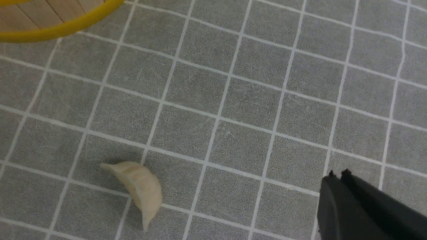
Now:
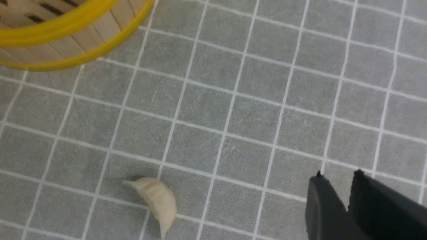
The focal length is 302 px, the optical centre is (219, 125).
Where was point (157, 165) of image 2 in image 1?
[141, 149]
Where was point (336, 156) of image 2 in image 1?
[342, 146]
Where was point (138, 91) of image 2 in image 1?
[123, 67]
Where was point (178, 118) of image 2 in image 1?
[166, 99]
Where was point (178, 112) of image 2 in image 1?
[166, 93]
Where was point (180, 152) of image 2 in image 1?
[168, 136]
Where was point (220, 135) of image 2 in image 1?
[213, 119]
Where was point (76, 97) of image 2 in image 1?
[50, 72]
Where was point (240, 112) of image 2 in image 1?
[236, 95]
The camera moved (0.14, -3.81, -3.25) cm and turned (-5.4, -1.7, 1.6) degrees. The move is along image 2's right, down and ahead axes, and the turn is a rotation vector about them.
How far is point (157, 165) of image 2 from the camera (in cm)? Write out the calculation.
Same point in image 1: (141, 149)
Lens distortion: small
Corrected for the turn = (141, 149) rotated by (5.4, 1.7, -1.6) degrees = (151, 122)
Shift in y = 122 - 165 = -43 px
Pixels from centre = 122 - 125 = -3 px
Depth = (focal length · move down - pixels from centre · move ahead) / shift = (302 · (-3.81) - (-3) · (-3.25)) / (-43) = (-1150.62 - 9.75) / (-43) = -1160.37 / (-43) = 27.0 cm
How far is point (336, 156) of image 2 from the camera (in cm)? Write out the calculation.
Same point in image 1: (342, 146)
Lens distortion: small
Corrected for the turn = (342, 146) rotated by (5.4, 1.7, -1.6) degrees = (353, 114)
Shift in y = 114 - 156 = -42 px
Pixels from centre = 114 - 125 = -11 px
Depth = (focal length · move down - pixels from centre · move ahead) / shift = (302 · (-3.81) - (-11) · (-3.25)) / (-42) = (-1150.62 - 35.75) / (-42) = -1186.37 / (-42) = 28.2 cm
